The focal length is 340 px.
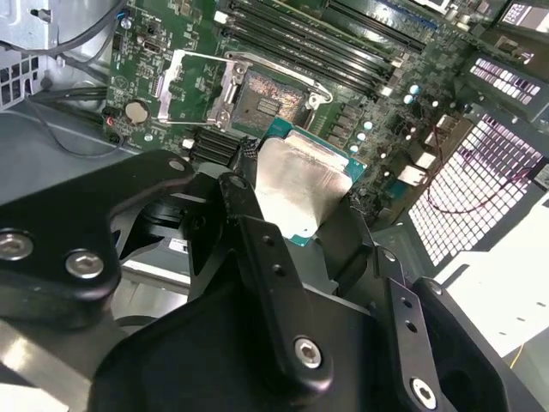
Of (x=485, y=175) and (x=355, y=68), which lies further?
(x=355, y=68)

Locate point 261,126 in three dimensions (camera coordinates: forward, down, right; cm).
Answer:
(32.4, -7.4, -1.1)

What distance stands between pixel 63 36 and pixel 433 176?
1.172 feet

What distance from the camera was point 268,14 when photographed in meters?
0.27

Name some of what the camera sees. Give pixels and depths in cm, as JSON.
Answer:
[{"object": "cover", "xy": [227, 85], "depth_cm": 29.7}]

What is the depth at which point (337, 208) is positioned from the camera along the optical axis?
15.0cm

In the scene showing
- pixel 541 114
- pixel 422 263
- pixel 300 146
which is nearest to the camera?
pixel 300 146

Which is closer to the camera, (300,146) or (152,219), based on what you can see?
(152,219)

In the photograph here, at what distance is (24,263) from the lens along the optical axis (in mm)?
56

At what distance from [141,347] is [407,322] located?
6.2 centimetres

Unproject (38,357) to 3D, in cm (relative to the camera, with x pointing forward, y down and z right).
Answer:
(5.5, 2.5, -3.8)

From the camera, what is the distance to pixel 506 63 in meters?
0.24

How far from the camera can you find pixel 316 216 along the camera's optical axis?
152 mm

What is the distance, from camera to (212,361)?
61mm

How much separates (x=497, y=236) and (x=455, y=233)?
4.7 centimetres

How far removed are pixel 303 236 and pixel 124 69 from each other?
0.804ft

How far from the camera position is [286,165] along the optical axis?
0.14 meters

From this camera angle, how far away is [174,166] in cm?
10.2
